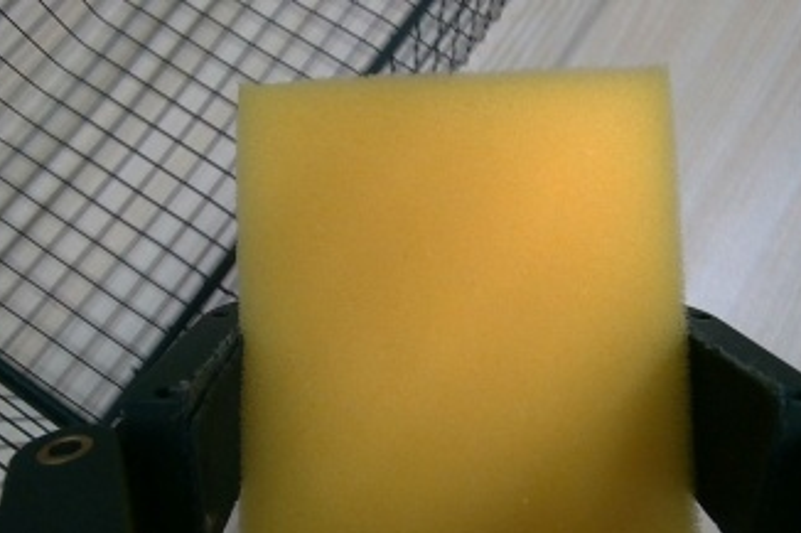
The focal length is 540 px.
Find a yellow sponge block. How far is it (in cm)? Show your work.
Position in the image: (465, 406)
Endpoints: (245, 333), (682, 330)
Apparent size = √((682 − 245)² + (333 − 330)²) = 437 px
True size ≈ 6.7 cm
Depth = focal length × true size / apparent size = 540 × 6.7 / 437 = 8.3 cm
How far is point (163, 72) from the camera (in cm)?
22.2
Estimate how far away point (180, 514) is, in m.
0.068
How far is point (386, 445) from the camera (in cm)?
7.9
